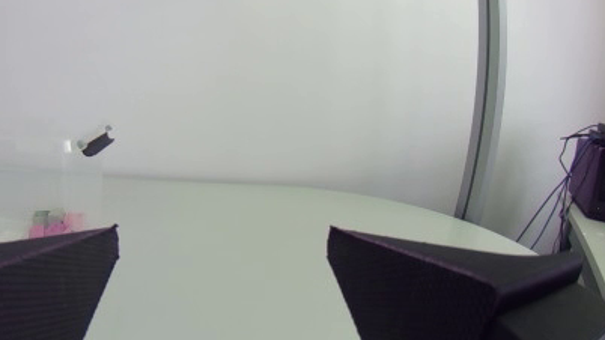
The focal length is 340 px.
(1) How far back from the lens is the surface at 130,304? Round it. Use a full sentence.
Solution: The camera is separated from the surface at 130,304 by 13 in.
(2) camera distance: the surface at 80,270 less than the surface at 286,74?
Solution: Yep.
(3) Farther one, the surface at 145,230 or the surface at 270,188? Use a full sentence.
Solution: Depth comparison of the surface at 145,230 and the surface at 270,188: the farther is the surface at 270,188.
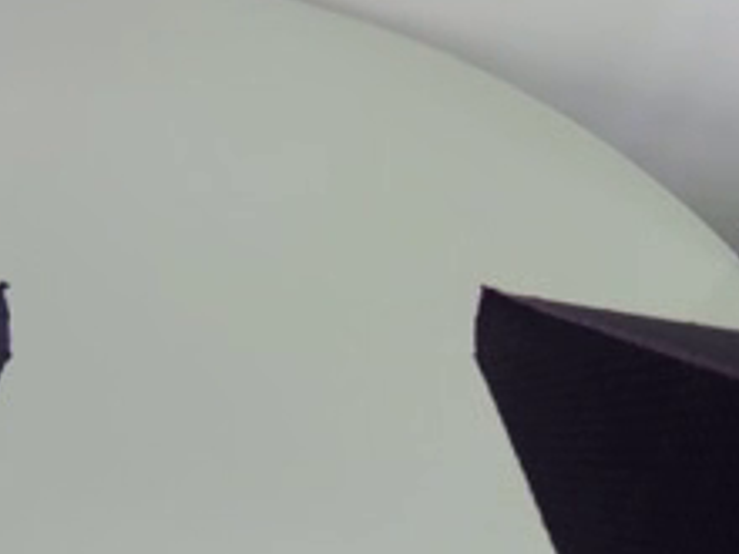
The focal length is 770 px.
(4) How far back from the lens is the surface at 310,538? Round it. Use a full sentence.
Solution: The camera is separated from the surface at 310,538 by 14 in.
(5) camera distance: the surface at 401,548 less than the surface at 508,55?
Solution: Yep.
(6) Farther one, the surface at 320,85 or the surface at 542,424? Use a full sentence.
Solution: Depth comparison of the surface at 320,85 and the surface at 542,424: the farther is the surface at 320,85.
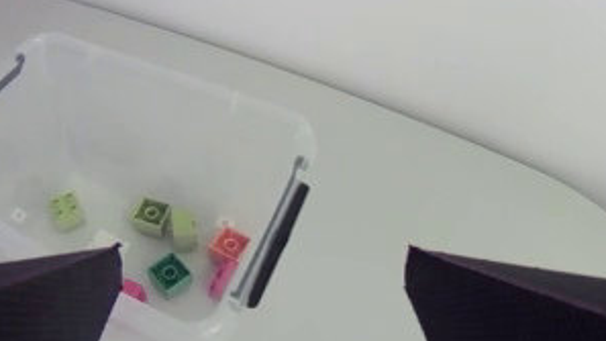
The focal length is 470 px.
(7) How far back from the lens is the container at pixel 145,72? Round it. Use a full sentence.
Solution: The camera is separated from the container at pixel 145,72 by 14 in.
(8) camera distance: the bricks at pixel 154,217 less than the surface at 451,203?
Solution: Yep.
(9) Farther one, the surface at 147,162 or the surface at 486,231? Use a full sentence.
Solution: Depth comparison of the surface at 147,162 and the surface at 486,231: the farther is the surface at 486,231.
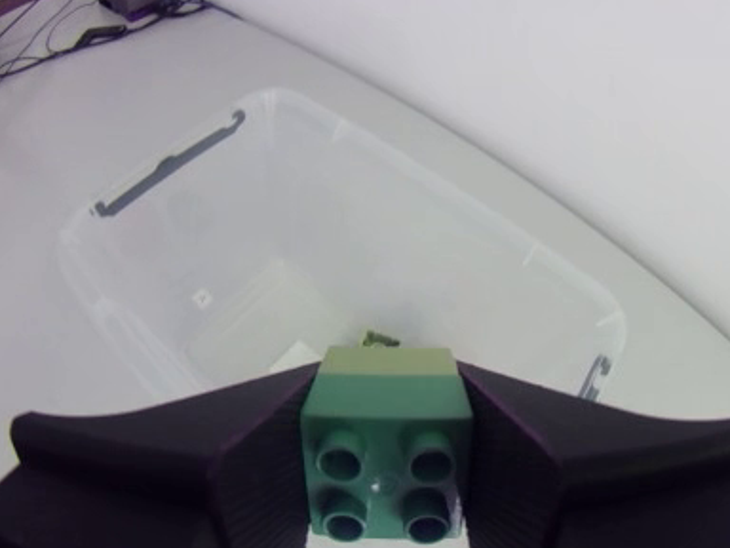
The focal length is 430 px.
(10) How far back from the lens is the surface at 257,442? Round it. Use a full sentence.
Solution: The camera is separated from the surface at 257,442 by 2 in.
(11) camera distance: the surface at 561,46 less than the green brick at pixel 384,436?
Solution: Nope.
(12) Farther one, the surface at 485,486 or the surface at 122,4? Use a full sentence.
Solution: Depth comparison of the surface at 485,486 and the surface at 122,4: the farther is the surface at 122,4.
